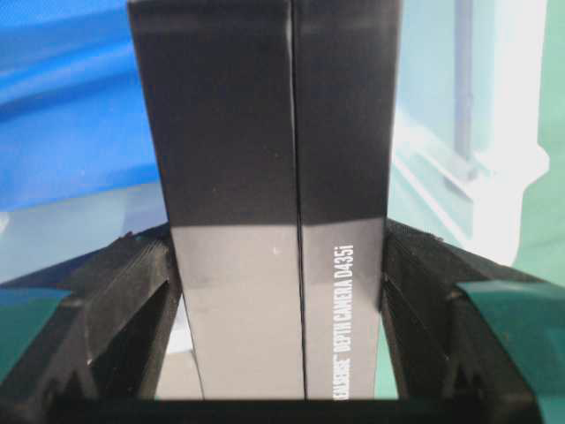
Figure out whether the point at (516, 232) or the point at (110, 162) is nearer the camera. point at (516, 232)
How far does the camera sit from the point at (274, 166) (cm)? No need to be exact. 14
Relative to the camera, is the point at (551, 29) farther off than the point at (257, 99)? yes
